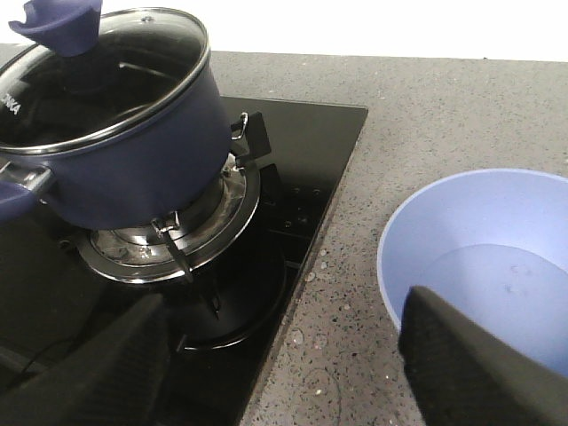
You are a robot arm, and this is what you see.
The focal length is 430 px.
- To aim at the blue knob, must I shift up or down in what my camera sees?
Options: down | up
- up
- To aim at the pot seen at [115, 126], must I shift up or down in what my camera sees?
Options: up | down
- up
- Relative to my gripper, is the pot seen at [115, 126] on the left or the right?
Options: right | left
- left
- The blue knob, left of the hand or right of it?
Options: left | right
- left
- How far must I push the gripper forward so the fingertips line up with the pot seen at [115, 126]?
Options: 37 mm | 18 mm | 76 mm | 156 mm
- 156 mm
- What is the projected distance from the fingertips to the blue knob along the approach direction?
Options: 193 mm | 303 mm
- 193 mm
